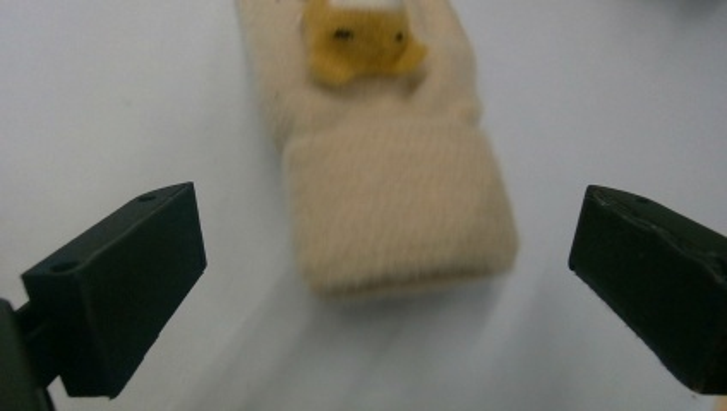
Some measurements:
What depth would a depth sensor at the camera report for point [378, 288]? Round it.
4 in
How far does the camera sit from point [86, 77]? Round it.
7 in
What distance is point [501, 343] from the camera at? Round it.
5 in
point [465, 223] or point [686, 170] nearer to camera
point [465, 223]
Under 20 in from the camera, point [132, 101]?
yep
